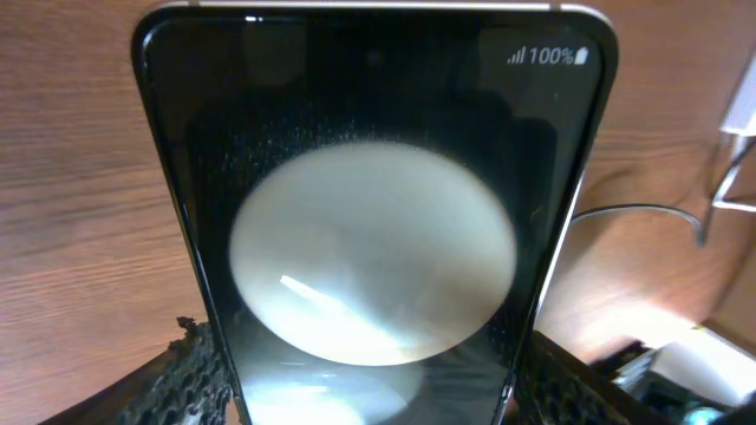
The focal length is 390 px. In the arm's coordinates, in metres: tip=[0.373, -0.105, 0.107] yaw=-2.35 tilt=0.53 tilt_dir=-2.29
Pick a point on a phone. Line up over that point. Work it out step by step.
Phone: at (379, 124)
Where the gripper would land: (374, 348)
Offset right in the image ≈ -0.005 m
Offset up in the image ≈ 0.057 m
Image right, in the arm's axes = (cos(yaw), sin(yaw)) = (cos(-2.35), sin(-2.35)) = (-0.703, -0.711)
Image up, in the arm's axes = (-sin(yaw), cos(yaw)) = (0.711, -0.703)
Move = offset right × image right + offset up × image up = -0.005 × (-0.703, -0.711) + 0.057 × (0.711, -0.703) = (0.044, -0.037) m
Target = tip + move = (0.373, -0.105) + (0.044, -0.037) = (0.417, -0.142) m
Length of the move = √(0.044² + (-0.037)²) = 0.057 m
Lined up already (within 0.02 m)? 0.057 ≥ 0.02, so no
